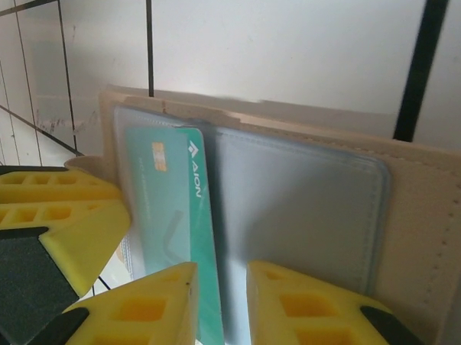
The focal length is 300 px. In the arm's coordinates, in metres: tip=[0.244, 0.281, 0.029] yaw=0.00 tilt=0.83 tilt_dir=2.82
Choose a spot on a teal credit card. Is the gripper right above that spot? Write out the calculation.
Teal credit card: at (167, 161)
Spot straight below the gripper: (244, 263)
Gap right in the image ≈ -0.031 m
Gap up in the image ≈ 0.031 m
Image right, in the arm's axes = (cos(yaw), sin(yaw)) = (cos(0.00), sin(0.00)) = (1.000, 0.000)
Image up, in the arm's axes = (-sin(yaw), cos(yaw)) = (0.000, 1.000)
Move = gap right · image right + gap up · image up = -0.031 · (1.000, 0.000) + 0.031 · (0.000, 1.000) = (-0.031, 0.031) m
Target = tip + move = (0.244, 0.281) + (-0.031, 0.031) = (0.213, 0.312) m
Distance to move = √((-0.031)² + 0.031²) = 0.044 m
Lined up (within 0.02 m)? 0.044 ≥ 0.02, so no
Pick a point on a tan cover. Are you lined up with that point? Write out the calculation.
Tan cover: at (417, 278)
Spot straight below the gripper: (244, 263)
Gap right in the image ≈ 0.046 m
Gap up in the image ≈ 0.012 m, ignoring height (the point only appears below the landing spot because of the viewpoint)
Image right, in the arm's axes = (cos(yaw), sin(yaw)) = (cos(0.00), sin(0.00)) = (1.000, 0.000)
Image up, in the arm's axes = (-sin(yaw), cos(yaw)) = (0.000, 1.000)
Move = gap right · image right + gap up · image up = 0.046 · (1.000, 0.000) + 0.012 · (0.000, 1.000) = (0.046, 0.012) m
Target = tip + move = (0.244, 0.281) + (0.046, 0.012) = (0.290, 0.293) m
Distance to move = √(0.046² + 0.012²) = 0.048 m
Lined up (within 0.02 m)? 0.048 ≥ 0.02, so no
